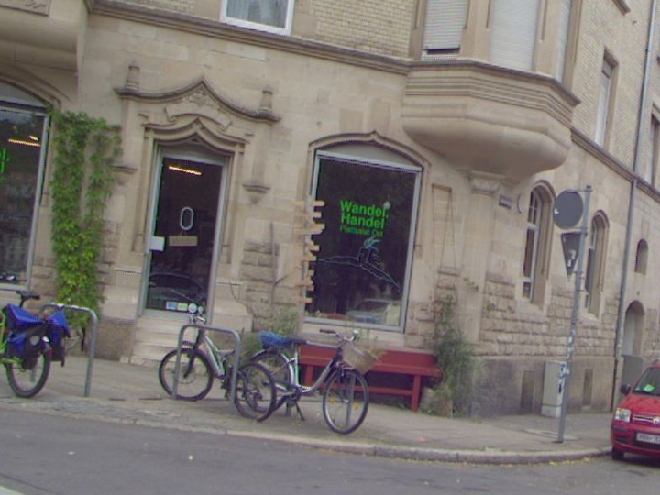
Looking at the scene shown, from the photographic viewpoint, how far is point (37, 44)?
13.6 metres

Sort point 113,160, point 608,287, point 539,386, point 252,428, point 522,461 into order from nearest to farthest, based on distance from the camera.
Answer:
point 252,428
point 522,461
point 113,160
point 539,386
point 608,287

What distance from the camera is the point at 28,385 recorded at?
1022 centimetres

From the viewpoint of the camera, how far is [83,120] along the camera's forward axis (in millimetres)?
14243

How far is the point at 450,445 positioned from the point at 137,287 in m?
5.83

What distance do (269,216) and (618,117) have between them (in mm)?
10098

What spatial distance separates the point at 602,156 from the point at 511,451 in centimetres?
1052

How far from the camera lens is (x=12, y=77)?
14.2m

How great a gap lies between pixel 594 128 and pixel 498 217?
211 inches

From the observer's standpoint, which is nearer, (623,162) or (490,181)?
(490,181)

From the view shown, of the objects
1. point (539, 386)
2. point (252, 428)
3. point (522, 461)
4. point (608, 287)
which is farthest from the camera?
point (608, 287)

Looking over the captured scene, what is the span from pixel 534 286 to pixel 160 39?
8196 mm

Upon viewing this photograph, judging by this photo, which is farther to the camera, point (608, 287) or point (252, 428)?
point (608, 287)

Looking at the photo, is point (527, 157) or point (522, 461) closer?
point (522, 461)

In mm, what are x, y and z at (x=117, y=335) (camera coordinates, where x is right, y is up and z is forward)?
(-3047, -1261, 14022)

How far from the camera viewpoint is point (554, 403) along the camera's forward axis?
1750 cm

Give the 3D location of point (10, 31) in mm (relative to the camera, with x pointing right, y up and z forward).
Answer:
(-4251, 2809, 13419)

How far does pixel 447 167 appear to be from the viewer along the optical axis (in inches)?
597

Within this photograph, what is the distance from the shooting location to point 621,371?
2239 cm

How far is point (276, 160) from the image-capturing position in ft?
48.3

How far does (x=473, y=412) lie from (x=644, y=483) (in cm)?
476

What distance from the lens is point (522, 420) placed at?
51.2 feet

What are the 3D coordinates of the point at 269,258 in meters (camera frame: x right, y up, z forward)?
(-0.89, -0.18, 14.60)
